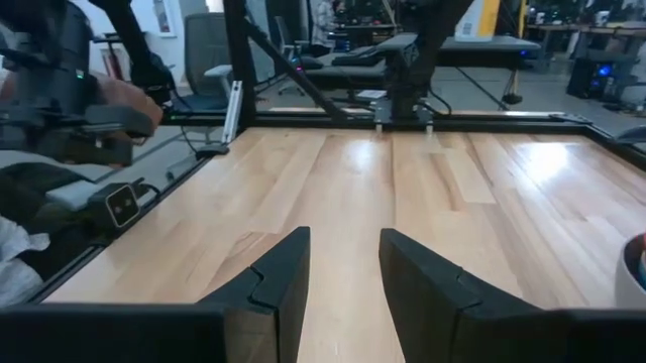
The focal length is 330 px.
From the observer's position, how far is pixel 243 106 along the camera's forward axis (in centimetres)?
75.6

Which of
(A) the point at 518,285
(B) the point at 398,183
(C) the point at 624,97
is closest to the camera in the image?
(A) the point at 518,285

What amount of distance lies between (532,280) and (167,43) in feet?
15.373

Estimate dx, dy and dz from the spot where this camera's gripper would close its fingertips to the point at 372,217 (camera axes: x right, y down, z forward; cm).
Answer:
(5.6, 2.5, 31.2)

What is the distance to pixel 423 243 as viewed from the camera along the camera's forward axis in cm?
37.1

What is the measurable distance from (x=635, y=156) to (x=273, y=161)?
2.023 feet

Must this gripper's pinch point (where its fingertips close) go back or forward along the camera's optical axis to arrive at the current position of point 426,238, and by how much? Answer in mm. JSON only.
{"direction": "forward", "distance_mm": 270}

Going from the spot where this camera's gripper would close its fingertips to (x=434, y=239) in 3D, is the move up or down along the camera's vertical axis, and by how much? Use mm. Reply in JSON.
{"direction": "down", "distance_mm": 46}

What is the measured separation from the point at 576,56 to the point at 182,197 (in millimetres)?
4714

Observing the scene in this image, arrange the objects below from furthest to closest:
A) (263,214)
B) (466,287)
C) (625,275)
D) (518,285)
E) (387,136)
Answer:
1. (387,136)
2. (263,214)
3. (518,285)
4. (625,275)
5. (466,287)

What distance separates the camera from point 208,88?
226.1cm

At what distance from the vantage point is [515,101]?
3.863 ft

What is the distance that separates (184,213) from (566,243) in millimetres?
468

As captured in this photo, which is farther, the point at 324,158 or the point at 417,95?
the point at 417,95

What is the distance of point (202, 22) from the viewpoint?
7.499 feet

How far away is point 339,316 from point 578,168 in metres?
0.498

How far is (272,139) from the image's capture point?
0.701 meters

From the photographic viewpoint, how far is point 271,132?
2.441 feet

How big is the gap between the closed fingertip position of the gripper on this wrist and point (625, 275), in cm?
26.0

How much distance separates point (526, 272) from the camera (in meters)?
0.325

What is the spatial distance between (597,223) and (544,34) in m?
4.981

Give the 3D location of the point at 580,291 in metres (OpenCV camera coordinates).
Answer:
(0.241, 0.101, 0.300)

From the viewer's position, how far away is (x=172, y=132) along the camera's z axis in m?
0.794

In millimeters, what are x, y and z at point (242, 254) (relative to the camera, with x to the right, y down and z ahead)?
(-86, 79, 361)

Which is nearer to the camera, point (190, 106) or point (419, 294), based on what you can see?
point (419, 294)

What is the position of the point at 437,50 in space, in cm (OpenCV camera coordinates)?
(22.0, -25.0, 61.5)

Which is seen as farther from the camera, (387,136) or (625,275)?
(387,136)
